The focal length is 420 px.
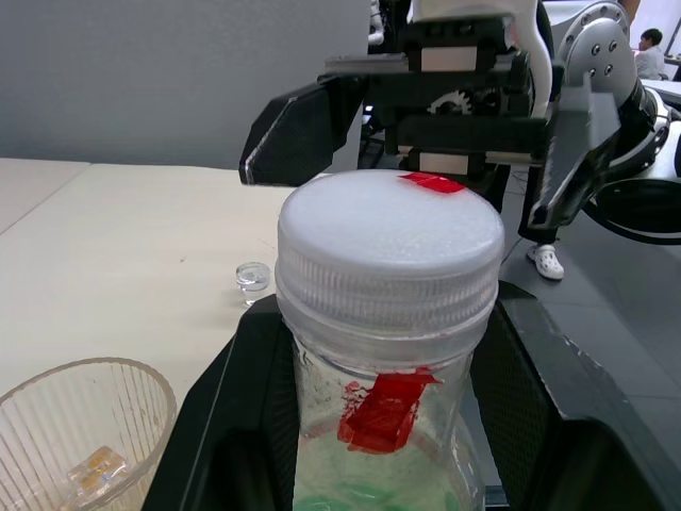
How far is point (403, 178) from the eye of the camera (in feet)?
0.254

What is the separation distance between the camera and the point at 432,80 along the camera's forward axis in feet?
0.464

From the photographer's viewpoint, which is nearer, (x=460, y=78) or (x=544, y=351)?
(x=544, y=351)

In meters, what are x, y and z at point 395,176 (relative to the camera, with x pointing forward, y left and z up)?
(0.078, -0.010, 0.014)

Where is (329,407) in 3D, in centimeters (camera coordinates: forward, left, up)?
(7.1, 0.2, -2.6)

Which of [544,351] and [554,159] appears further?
[554,159]

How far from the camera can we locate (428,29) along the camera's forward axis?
5.27 inches

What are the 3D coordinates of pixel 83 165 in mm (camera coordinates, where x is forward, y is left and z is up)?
(583, 356, 123)

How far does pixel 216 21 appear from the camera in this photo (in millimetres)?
569

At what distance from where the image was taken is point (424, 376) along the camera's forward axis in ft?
0.211

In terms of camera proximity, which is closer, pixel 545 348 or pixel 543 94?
pixel 545 348

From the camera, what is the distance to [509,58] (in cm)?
13.0

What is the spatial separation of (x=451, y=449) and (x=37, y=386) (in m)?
0.166

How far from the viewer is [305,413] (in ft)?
0.249

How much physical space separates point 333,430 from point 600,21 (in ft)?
0.798

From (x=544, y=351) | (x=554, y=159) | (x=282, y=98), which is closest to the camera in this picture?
(x=544, y=351)

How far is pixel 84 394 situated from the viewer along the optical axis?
0.179m

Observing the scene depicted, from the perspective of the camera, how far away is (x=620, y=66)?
0.746ft

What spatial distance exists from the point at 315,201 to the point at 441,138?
0.311 ft

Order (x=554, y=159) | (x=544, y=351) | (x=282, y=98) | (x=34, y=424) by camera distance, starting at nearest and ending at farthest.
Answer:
1. (x=544, y=351)
2. (x=554, y=159)
3. (x=282, y=98)
4. (x=34, y=424)

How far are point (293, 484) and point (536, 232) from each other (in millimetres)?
67

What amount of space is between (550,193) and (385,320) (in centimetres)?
4.9

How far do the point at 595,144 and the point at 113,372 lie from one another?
192 millimetres
